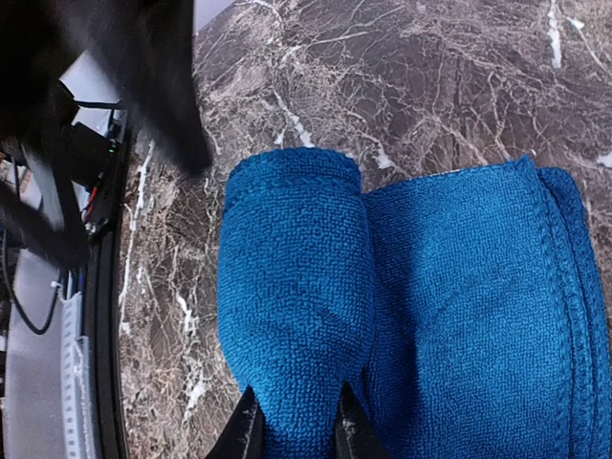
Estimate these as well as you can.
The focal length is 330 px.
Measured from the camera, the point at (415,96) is 147 mm away.
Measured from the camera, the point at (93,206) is 315 mm away.
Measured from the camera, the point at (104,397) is 201 mm away.
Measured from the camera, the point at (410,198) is 118 mm away.
